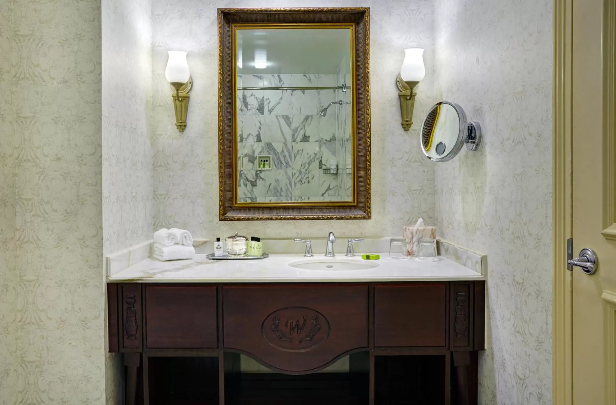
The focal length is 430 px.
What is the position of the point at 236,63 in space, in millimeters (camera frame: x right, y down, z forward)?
(-379, -730, 2242)

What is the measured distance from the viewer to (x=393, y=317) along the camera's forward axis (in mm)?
1707

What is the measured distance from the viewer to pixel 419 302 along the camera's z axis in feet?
5.61

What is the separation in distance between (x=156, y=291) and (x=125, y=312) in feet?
0.49

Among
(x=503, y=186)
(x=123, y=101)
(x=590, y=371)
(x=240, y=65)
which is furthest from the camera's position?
(x=240, y=65)

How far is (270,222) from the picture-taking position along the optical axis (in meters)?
2.28

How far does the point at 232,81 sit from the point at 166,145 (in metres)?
0.49

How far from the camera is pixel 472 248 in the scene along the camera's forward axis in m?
1.82

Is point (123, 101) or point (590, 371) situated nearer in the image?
point (590, 371)

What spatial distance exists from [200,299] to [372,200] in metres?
1.05

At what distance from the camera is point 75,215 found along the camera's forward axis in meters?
1.68

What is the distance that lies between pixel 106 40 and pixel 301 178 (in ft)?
3.55

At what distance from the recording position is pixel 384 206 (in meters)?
2.28

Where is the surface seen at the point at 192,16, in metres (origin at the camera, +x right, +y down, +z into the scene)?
(-0.61, -0.98, 2.25)

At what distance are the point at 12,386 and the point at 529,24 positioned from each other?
7.56ft

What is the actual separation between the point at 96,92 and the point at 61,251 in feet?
2.12

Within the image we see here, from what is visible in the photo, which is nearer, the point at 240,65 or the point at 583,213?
the point at 583,213

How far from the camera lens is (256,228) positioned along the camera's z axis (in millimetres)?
2283

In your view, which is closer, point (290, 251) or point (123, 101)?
point (123, 101)

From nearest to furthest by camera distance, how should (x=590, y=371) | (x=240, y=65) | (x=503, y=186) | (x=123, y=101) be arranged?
(x=590, y=371) < (x=503, y=186) < (x=123, y=101) < (x=240, y=65)

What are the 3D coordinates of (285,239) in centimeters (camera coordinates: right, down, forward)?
(-12, 20, 227)

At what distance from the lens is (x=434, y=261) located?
2.01m

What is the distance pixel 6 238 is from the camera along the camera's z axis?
1679mm
